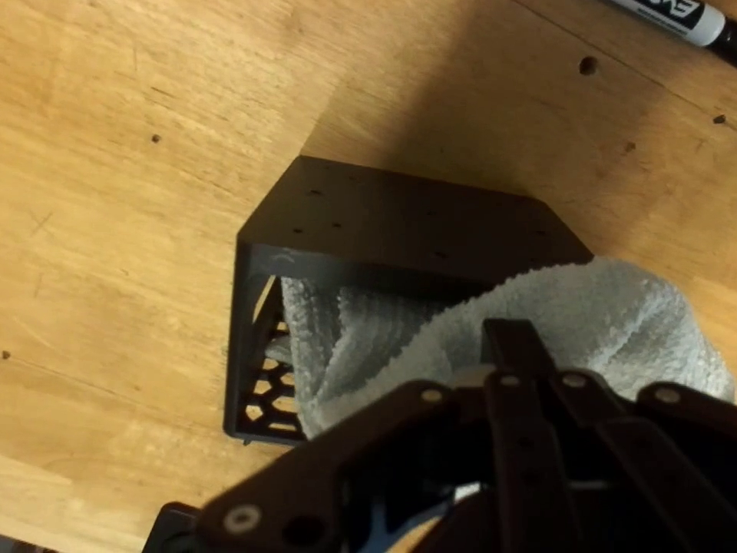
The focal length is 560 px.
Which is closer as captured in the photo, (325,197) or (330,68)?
(325,197)

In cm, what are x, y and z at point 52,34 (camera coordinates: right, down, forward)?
(-15.2, -11.7, 28.5)

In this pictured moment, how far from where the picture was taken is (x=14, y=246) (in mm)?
329

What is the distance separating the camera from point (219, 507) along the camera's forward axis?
8.9 centimetres

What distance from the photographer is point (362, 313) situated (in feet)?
0.629

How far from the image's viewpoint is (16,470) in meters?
0.392

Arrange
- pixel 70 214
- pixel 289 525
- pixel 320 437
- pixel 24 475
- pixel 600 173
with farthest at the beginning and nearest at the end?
1. pixel 24 475
2. pixel 70 214
3. pixel 600 173
4. pixel 320 437
5. pixel 289 525

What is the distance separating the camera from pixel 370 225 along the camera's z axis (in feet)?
0.720

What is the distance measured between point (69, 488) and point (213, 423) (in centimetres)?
11.6

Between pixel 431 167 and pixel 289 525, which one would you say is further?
pixel 431 167

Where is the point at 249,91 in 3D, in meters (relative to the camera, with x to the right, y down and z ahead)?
(-0.060, -0.094, 0.291)

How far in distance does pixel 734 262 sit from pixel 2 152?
407mm

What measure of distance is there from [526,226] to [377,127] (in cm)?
9.7

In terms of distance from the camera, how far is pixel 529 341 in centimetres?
14.8

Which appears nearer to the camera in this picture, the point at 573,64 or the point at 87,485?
the point at 573,64

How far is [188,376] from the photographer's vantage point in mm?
359

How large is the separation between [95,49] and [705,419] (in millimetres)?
303

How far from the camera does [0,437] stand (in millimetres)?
381

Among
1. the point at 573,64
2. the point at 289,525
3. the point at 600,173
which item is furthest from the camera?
the point at 600,173

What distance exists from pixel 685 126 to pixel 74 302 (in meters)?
0.355

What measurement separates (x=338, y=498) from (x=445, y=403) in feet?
0.109

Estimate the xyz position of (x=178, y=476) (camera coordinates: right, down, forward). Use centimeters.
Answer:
(-12.8, 13.5, 39.0)

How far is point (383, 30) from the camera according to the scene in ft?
0.908
